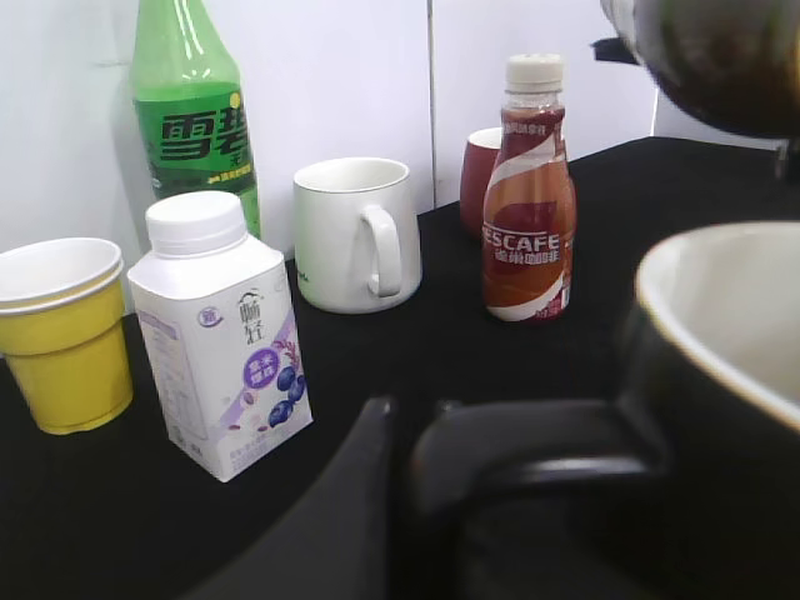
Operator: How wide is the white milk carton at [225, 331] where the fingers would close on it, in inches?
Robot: about 2.5 in
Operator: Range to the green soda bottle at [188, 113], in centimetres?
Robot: about 32.8 cm
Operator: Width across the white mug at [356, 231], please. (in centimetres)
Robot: about 8.4 cm
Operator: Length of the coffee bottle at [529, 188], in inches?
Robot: about 5.9 in
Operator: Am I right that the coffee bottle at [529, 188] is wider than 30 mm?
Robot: yep
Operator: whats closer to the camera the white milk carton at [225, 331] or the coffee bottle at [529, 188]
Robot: the white milk carton
